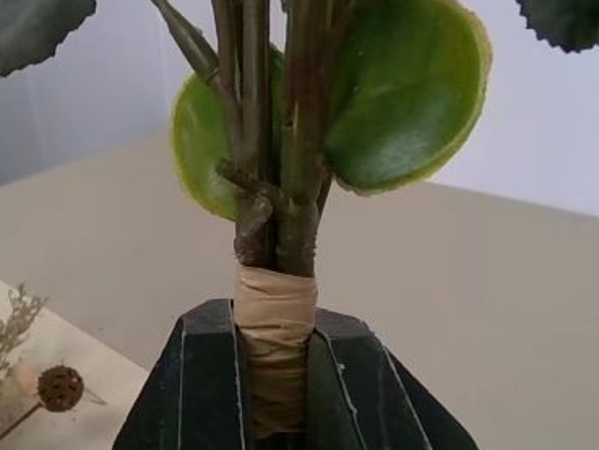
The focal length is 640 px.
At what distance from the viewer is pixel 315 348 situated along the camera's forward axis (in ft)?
0.281

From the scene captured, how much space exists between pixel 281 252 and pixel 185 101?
0.089 feet

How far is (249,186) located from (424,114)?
25 mm

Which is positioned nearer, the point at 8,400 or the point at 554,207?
the point at 8,400

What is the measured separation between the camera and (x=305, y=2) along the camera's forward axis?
83 millimetres

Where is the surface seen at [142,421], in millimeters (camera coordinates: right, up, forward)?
(-17, -21, 66)

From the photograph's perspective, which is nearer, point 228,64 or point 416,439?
point 416,439

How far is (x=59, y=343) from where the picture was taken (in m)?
0.439

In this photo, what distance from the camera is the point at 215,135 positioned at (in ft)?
0.306

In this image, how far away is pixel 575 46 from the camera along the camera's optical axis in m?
0.100

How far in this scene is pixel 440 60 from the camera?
0.088 meters

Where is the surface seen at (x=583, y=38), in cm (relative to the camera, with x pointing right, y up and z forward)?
(4.0, 2.6, 9.9)

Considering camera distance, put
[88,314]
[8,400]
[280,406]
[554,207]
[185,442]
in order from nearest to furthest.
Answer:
1. [185,442]
2. [280,406]
3. [8,400]
4. [88,314]
5. [554,207]

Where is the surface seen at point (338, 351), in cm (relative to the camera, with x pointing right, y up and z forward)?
(0.5, -1.6, 8.1)

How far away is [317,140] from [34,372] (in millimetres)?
383

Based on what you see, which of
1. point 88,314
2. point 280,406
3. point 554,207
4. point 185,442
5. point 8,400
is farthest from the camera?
point 554,207

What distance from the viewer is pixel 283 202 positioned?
8.8 centimetres

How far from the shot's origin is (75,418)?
36.9cm

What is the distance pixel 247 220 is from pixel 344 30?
28 mm

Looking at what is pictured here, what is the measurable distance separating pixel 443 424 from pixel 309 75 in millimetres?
45

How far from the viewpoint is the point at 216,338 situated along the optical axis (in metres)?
0.082

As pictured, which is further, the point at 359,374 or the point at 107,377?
the point at 107,377

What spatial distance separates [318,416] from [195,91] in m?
0.049
